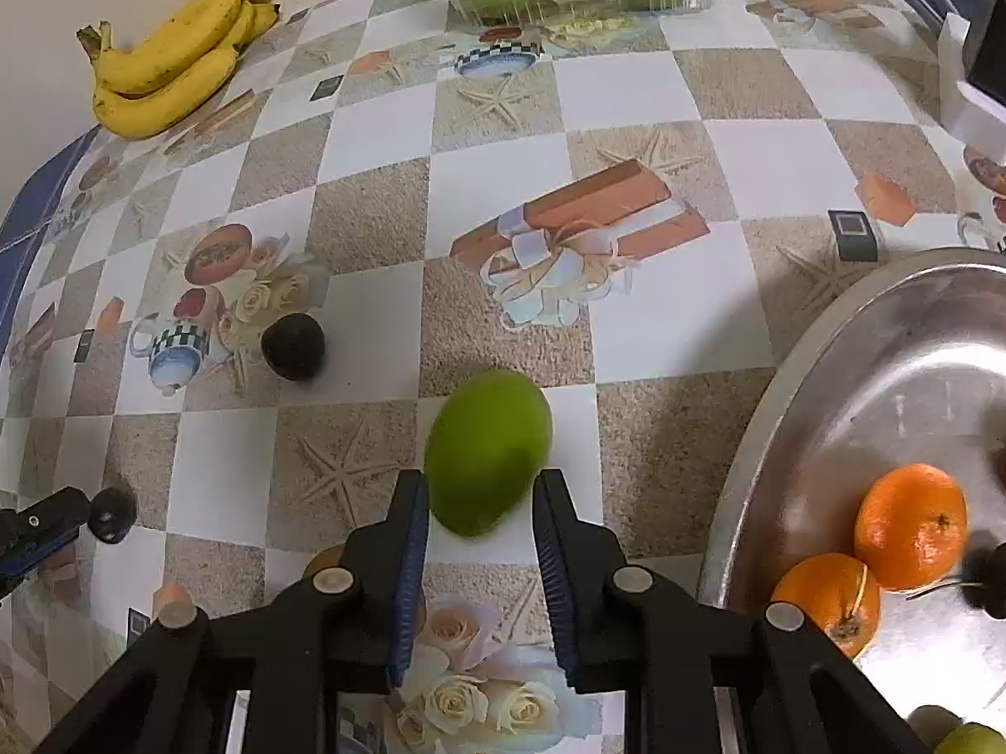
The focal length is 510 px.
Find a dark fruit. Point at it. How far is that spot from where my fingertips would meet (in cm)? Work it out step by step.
Where the fingertips would meet: at (478, 494), depth ≈ 12.9 cm
Dark fruit: at (294, 343), depth ≈ 19.6 cm
Ahead = object depth − fingertip depth = 19.6 − 12.9 = 6.7 cm
Right of the fingertips ≈ -7.3 cm
Down from the fingertips ≈ -4.1 cm
Straight-line distance = √(ahead² + right² + down²) = √(6.7² + (-7.3)² + (-4.1)²) = 10.7 cm
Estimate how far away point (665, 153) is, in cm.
20.1
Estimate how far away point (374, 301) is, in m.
0.21
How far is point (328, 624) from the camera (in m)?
0.07
